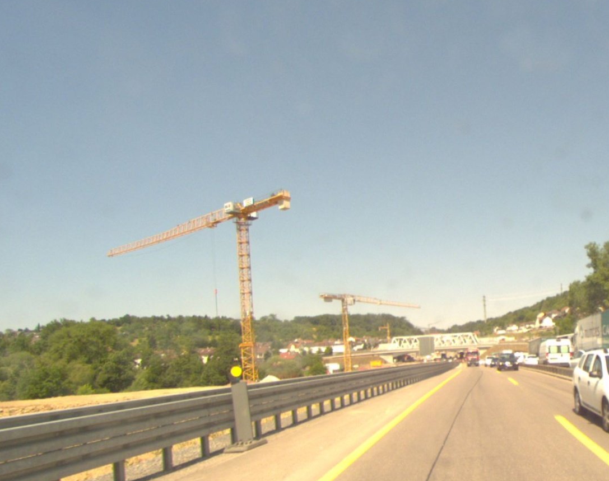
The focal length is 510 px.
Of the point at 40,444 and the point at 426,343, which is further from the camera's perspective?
the point at 426,343

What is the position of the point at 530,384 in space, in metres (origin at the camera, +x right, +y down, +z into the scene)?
(9.36, 5.87, 19.54)

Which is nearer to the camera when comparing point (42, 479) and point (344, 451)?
point (42, 479)

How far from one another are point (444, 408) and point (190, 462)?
7624 millimetres

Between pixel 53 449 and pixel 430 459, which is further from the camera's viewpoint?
pixel 430 459

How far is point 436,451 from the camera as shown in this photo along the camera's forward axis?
7764 millimetres

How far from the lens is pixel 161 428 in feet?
25.9

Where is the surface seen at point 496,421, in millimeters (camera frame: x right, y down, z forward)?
(4028, 3810, 10031)

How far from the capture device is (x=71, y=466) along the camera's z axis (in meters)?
6.41

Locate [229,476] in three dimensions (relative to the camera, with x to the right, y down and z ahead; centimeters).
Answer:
(-107, 340, 761)

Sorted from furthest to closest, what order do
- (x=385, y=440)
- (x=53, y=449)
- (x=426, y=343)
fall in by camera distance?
(x=426, y=343) > (x=385, y=440) > (x=53, y=449)

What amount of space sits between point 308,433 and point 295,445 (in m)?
1.59

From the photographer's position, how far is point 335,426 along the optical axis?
12092 millimetres

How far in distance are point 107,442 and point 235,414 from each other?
281cm

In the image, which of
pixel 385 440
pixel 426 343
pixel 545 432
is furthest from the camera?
pixel 426 343

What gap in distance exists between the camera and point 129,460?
7249mm

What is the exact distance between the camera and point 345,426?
11835 mm

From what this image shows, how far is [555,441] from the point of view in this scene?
7369 millimetres

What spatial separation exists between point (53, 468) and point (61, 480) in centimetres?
24

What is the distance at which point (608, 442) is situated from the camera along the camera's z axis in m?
6.95

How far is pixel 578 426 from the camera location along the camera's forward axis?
8.51 m

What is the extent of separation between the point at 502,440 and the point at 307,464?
3287 millimetres

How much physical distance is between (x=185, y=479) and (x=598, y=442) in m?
6.41
